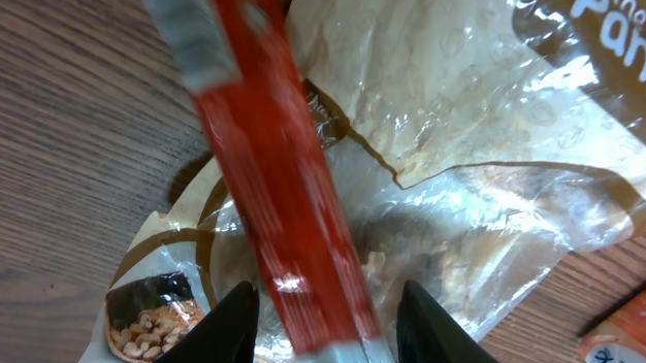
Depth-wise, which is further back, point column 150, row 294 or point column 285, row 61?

Point column 150, row 294

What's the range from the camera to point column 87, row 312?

15.7 centimetres

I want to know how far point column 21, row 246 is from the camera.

13.6 centimetres

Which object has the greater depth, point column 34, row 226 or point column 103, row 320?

Point column 34, row 226

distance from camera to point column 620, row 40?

7.0 centimetres

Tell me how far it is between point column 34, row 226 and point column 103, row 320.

5.5 centimetres

